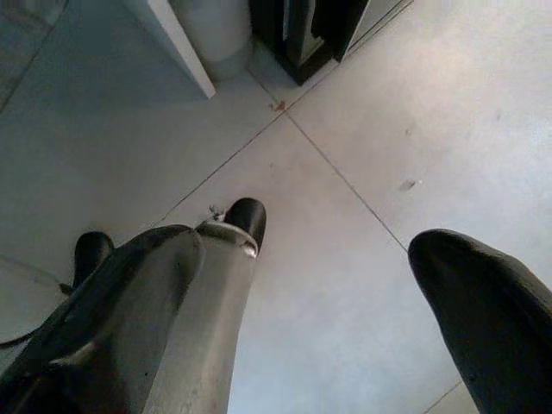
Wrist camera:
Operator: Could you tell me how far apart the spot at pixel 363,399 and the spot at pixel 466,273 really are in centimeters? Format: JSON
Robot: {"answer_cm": 64.1}
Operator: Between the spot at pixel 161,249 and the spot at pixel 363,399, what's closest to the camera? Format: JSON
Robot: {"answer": "spot at pixel 161,249"}
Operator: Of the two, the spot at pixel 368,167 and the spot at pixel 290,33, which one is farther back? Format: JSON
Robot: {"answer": "spot at pixel 368,167"}
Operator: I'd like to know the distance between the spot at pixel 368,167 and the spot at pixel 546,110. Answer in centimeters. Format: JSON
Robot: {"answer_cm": 32.1}
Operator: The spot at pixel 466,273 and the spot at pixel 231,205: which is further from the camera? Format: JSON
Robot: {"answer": "spot at pixel 231,205"}
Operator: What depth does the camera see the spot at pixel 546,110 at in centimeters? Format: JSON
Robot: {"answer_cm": 60.0}
